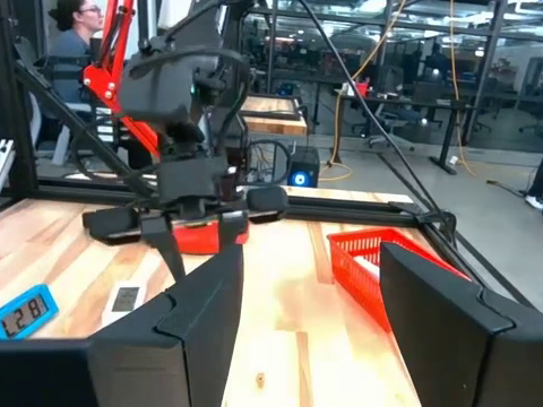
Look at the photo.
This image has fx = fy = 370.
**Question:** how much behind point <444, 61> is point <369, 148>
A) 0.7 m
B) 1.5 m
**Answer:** A

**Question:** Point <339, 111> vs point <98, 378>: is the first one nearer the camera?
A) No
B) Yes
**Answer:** A

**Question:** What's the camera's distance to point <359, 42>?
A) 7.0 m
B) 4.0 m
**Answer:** B

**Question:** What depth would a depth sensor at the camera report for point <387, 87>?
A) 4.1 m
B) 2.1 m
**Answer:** A

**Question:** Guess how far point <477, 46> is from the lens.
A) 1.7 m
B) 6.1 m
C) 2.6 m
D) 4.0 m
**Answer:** D

